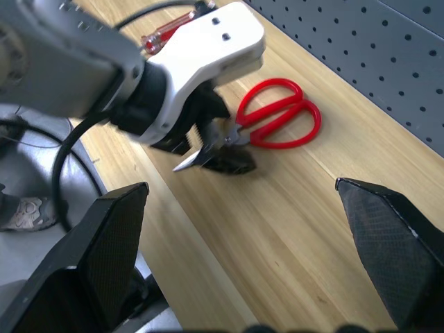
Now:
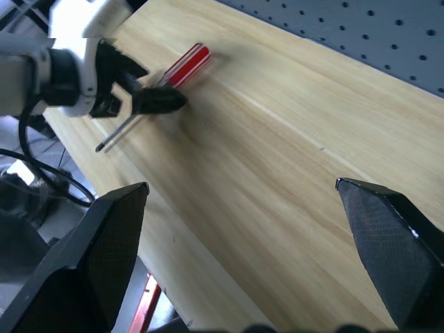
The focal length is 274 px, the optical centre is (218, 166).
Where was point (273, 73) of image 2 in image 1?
hidden
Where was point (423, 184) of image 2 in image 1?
[339, 160]
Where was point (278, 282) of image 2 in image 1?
[211, 217]
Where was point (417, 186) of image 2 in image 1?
[335, 160]
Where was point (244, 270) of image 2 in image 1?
[184, 204]
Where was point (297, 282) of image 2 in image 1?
[226, 219]
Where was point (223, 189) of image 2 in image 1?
hidden
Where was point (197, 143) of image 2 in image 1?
hidden
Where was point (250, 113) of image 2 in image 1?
hidden
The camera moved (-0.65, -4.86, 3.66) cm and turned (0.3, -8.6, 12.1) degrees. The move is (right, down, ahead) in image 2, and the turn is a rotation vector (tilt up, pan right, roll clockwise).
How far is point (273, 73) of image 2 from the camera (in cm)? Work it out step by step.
In image 1: hidden, so can't triangulate
Estimated depth: about 30.1 cm
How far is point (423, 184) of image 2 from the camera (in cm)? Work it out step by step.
In image 1: (339, 160)
Lens distortion: small
With the camera's turn undone = (339, 160) rotated by (-0.3, 8.6, -12.1) degrees = (387, 129)
Disparity in y = 129 - 184 = -55 px
Pixels from centre = 129 - 166 = -37 px
Depth = (focal length * move down - pixels from centre * move ahead) / disparity = (274 * (-4.86) - (-37) * 3.66) / (-55) = (-1331.64 - (-135.42)) / (-55) = -1196.22 / (-55) = 21.7 cm
